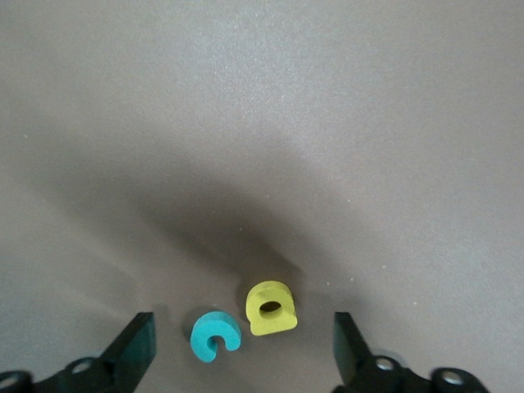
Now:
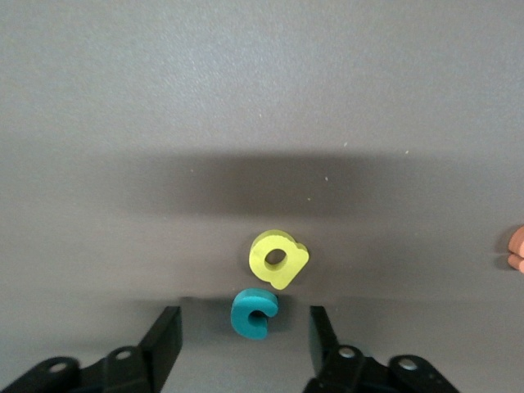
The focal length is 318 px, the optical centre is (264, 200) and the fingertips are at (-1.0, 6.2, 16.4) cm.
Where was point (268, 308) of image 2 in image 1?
[231, 338]
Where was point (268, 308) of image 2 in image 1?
[230, 338]
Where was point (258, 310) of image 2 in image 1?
[219, 336]
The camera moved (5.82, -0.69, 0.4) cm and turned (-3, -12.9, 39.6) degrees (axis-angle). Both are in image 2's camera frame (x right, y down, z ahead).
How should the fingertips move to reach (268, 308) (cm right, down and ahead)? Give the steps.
Same point in image 1: (231, 338)
Lens distortion: small
Without the rotation = (231, 338) rotated by (3, 12.9, -39.6) degrees = (389, 289)
Parallax in x = 389 - 268 = 121 px
Pixels from centre = 389 - 264 = 125 px
Depth = (focal length × move right - pixels from centre × move ahead) / parallax = (318 × 5.82 - 125 × 0.4) / 121 = (1850.76 - 50) / 121 = 1800.76 / 121 = 14.9 cm
Right of the camera = (x - centre x) × depth / focal length = (268 - 264) × 14.9 / 318 = 0.2 cm
Down from the camera = (y - centre y) × depth / focal length = (308 - 200) × 14.9 / 318 = 5.1 cm
From the fingertips = (right, down, depth) - fingertips = (0.2, 5.1, 14.9) - (-1.0, 6.2, 16.4) = (1.2, -1.1, -1.5) cm
Between the fingers? maybe
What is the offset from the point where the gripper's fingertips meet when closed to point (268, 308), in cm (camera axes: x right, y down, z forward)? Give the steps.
Same point in image 1: (230, 338)
Lens distortion: small
Without the rotation = (230, 338) rotated by (3, 12.9, -39.6) degrees = (388, 290)
Parallax in x = 388 - 268 = 120 px
Pixels from centre = 388 - 264 = 124 px
Depth = (focal length × move right - pixels from centre × move ahead) / parallax = (318 × 5.82 - 124 × 0.4) / 120 = (1850.76 - 49.6) / 120 = 1801.16 / 120 = 15.0 cm
Right of the camera = (x - centre x) × depth / focal length = (268 - 264) × 15.0 / 318 = 0.2 cm
Down from the camera = (y - centre y) × depth / focal length = (308 - 200) × 15.0 / 318 = 5.1 cm
From the fingertips = (right, down, depth) - fingertips = (0.2, 5.1, 15.0) - (-1.0, 6.2, 16.4) = (1.2, -1.1, -1.4) cm
Between the fingers? maybe
